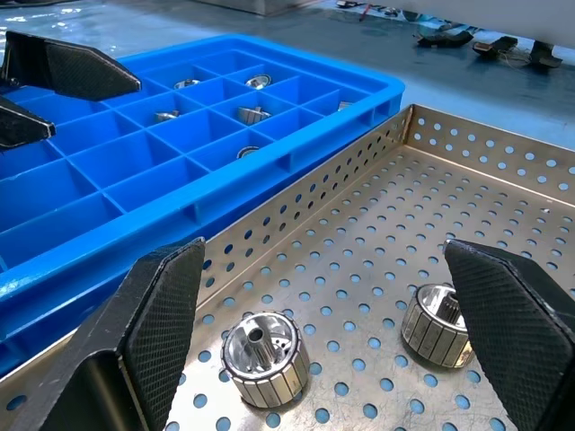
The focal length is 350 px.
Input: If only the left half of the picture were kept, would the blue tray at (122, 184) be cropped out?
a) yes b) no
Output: b) no
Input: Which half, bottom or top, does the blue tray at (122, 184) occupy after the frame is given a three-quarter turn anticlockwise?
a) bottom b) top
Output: b) top
